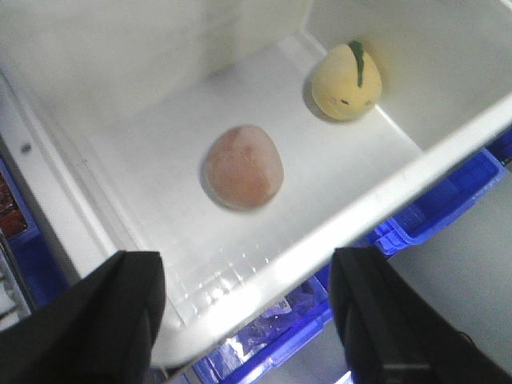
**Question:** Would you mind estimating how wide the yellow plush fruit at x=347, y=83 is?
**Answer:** A grasp on the yellow plush fruit at x=347, y=83 requires a jaw opening of about 8.0 cm.

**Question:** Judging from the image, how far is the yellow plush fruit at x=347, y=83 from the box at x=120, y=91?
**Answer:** Measured point to point, the yellow plush fruit at x=347, y=83 and the box at x=120, y=91 are 25.2 cm apart.

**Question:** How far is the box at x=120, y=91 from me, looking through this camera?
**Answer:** The depth at the box at x=120, y=91 is 42.9 cm.

